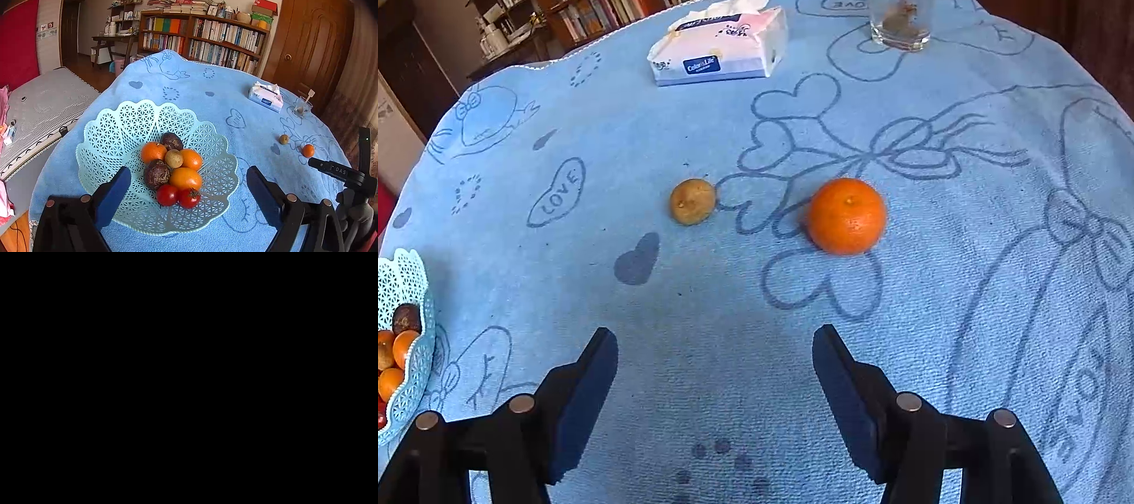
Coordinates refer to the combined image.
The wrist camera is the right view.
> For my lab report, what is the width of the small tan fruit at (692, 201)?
About 2.8 cm
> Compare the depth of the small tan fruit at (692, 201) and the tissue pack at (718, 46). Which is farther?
The tissue pack
